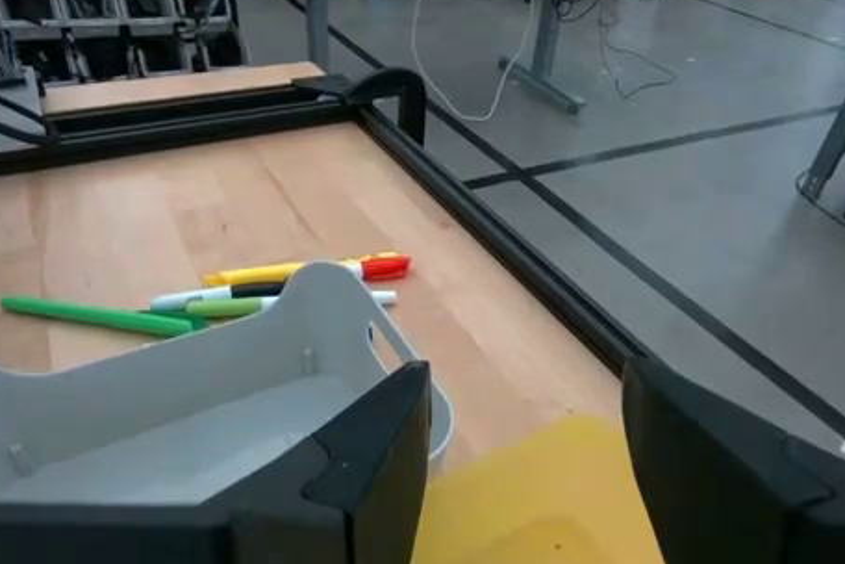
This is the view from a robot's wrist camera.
- Where does the yellow tray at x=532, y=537 sit laterally compared with the fingertips?
a) 0.02 metres to the right
b) 0.02 metres to the left
- a
- What depth does the camera see the yellow tray at?
a) 0.07 metres
b) 0.60 metres
c) 0.14 metres
d) 0.29 metres
- d
